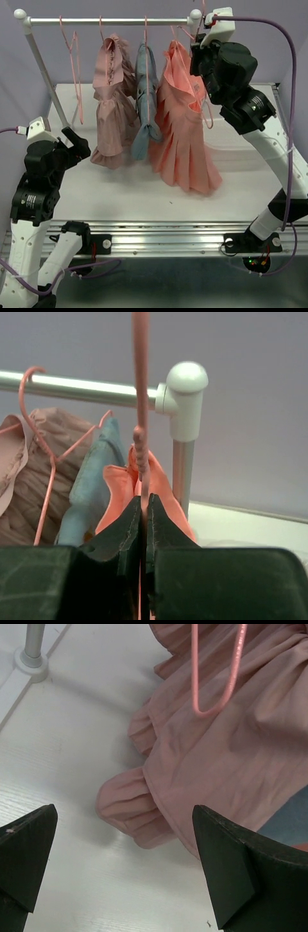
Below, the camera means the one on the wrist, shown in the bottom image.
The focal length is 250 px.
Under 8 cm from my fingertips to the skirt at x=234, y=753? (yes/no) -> no
